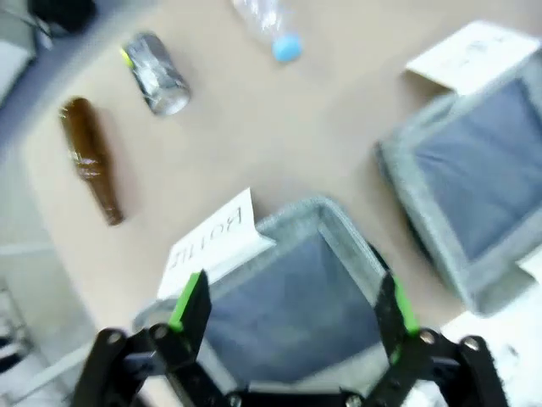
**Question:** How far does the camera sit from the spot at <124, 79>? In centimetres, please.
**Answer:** 33.5

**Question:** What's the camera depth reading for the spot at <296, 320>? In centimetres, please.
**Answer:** 32.1

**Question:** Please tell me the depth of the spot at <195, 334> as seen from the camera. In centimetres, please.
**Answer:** 11.9

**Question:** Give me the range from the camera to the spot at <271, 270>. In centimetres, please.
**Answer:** 32.2

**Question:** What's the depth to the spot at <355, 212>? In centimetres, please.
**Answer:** 30.7

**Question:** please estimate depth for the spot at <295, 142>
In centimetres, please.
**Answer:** 31.6

